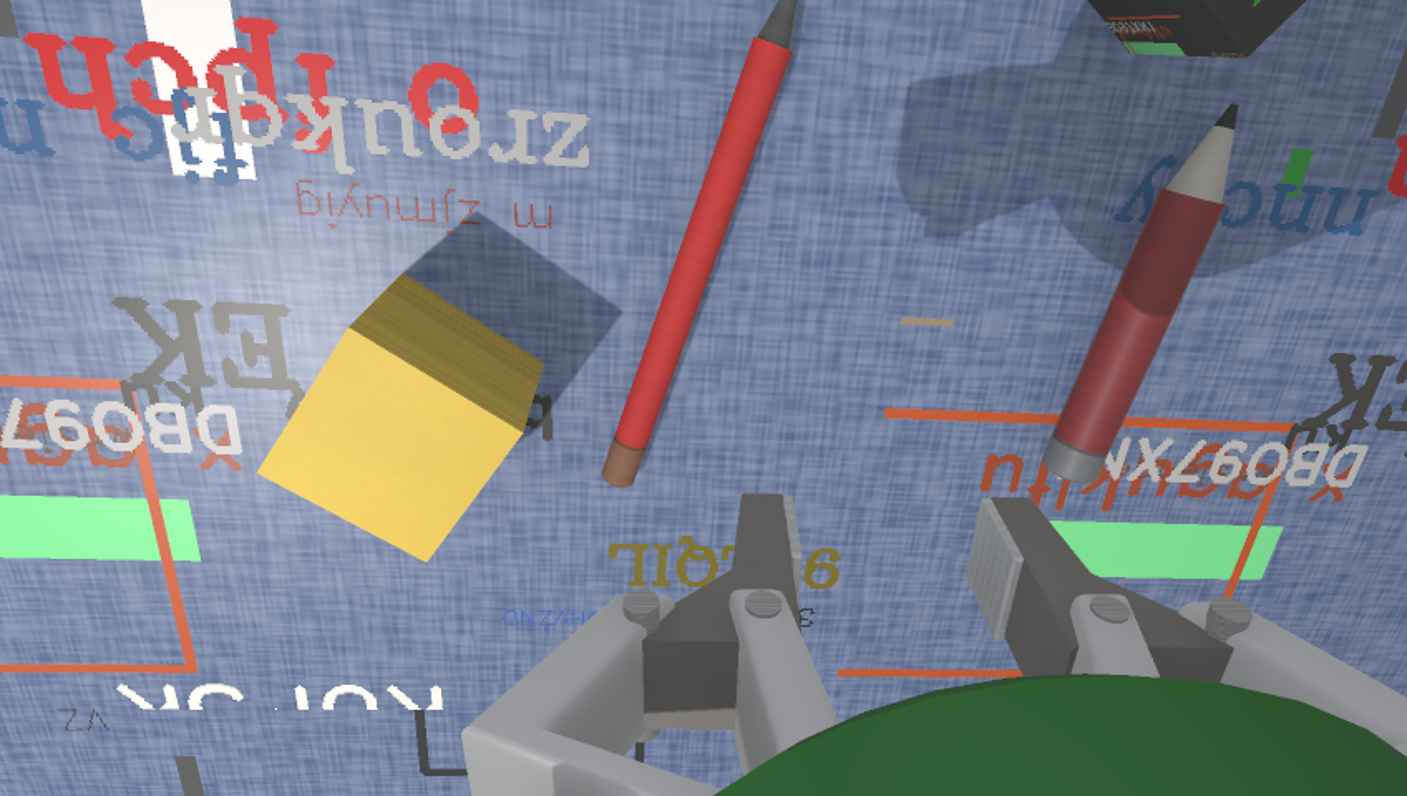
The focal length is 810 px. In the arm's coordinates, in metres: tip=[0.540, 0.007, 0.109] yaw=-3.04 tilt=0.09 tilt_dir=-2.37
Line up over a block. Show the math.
Block: at (407, 418)
Spot straight below the gripper: (785, 335)
Error right in the image ≈ -0.089 m
Error up in the image ≈ -0.003 m
Image right, in the arm's axes = (cos(yaw), sin(yaw)) = (cos(-3.04), sin(-3.04)) = (-0.995, -0.101)
Image up, in the arm's axes = (-sin(yaw), cos(yaw)) = (0.101, -0.995)
Move = error right × image right + error up × image up = -0.089 × (-0.995, -0.101) + (-0.003) × (0.101, -0.995) = (0.088, 0.012) m
New position = tip + move = (0.540, 0.007) + (0.088, 0.012) = (0.628, 0.019) m
Length of the move = √(0.088² + 0.012²) = 0.089 m
Already lined up (within 0.02 m)? 0.089 ≥ 0.02, so no
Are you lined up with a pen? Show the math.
Pen: at (702, 241)
Spot straight below the gripper: (785, 335)
Error right in the image ≈ -0.023 m
Error up in the image ≈ 0.029 m
Image right, in the arm's axes = (cos(yaw), sin(yaw)) = (cos(-3.04), sin(-3.04)) = (-0.995, -0.101)
Image up, in the arm's axes = (-sin(yaw), cos(yaw)) = (0.101, -0.995)
Move = error right × image right + error up × image up = -0.023 × (-0.995, -0.101) + 0.029 × (0.101, -0.995) = (0.026, -0.027) m
New position = tip + move = (0.540, 0.007) + (0.026, -0.027) = (0.566, -0.020) m
Length of the move = √(0.026² + (-0.027)²) = 0.037 m
Lined up (within 0.02 m)? 0.037 ≥ 0.02, so no
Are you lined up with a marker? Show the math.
Marker: at (1142, 307)
Spot straight below the gripper: (785, 335)
Error right in the image ≈ 0.089 m
Error up in the image ≈ 0.012 m
Image right, in the arm's axes = (cos(yaw), sin(yaw)) = (cos(-3.04), sin(-3.04)) = (-0.995, -0.101)
Image up, in the arm's axes = (-sin(yaw), cos(yaw)) = (0.101, -0.995)
Move = error right × image right + error up × image up = 0.089 × (-0.995, -0.101) + 0.012 × (0.101, -0.995) = (-0.087, -0.021) m
New position = tip + move = (0.540, 0.007) + (-0.087, -0.021) = (0.453, -0.014) m
Length of the move = √((-0.087)² + (-0.021)²) = 0.089 m
Lined up (within 0.02 m)? 0.089 ≥ 0.02, so no
